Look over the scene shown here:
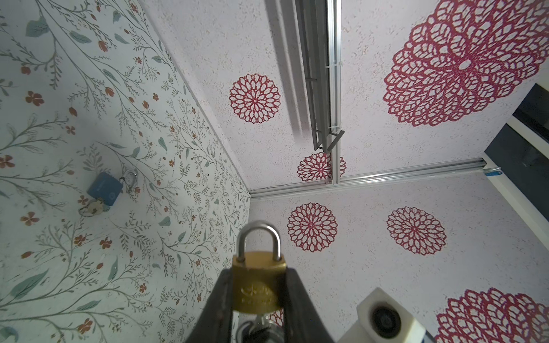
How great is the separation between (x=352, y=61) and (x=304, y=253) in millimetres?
637

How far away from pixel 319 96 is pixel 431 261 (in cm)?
61.5

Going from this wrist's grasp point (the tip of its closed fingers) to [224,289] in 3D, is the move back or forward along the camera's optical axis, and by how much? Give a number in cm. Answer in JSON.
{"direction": "back", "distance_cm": 2.3}

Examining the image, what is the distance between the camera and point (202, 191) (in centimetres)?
55.6

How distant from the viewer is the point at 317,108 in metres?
0.52

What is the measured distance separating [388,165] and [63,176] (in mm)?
952

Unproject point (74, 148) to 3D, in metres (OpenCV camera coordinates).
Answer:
(-0.258, -0.028, 0.269)

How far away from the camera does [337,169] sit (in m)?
0.80

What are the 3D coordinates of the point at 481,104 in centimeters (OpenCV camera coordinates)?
(66.0, -18.0, 56.4)

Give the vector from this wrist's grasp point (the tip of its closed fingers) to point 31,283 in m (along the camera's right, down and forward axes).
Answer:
(-0.250, 0.068, 0.117)

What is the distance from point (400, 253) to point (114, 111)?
2.881 ft

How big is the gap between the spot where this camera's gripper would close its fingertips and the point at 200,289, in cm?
47.4

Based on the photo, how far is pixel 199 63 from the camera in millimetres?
569

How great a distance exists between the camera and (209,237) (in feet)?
1.81

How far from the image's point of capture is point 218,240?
0.60 m

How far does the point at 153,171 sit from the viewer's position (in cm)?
39.7

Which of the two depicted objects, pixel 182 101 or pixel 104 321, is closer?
pixel 104 321

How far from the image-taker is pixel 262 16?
47.6 cm

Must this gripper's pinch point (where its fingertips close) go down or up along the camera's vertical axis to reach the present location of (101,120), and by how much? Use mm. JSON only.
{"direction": "up", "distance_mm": 126}

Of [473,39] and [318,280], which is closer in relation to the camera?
[473,39]

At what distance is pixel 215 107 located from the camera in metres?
0.67

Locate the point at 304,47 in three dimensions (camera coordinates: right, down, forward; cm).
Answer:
(10.3, -25.8, 43.0)

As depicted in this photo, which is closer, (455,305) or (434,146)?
(455,305)

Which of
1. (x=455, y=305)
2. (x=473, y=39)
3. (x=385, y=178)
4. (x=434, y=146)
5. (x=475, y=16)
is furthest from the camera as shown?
(x=385, y=178)

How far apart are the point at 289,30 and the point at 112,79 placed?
1.350 feet

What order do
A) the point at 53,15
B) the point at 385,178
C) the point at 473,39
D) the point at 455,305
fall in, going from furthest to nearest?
the point at 385,178, the point at 455,305, the point at 473,39, the point at 53,15

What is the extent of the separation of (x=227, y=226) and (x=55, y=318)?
0.46 m
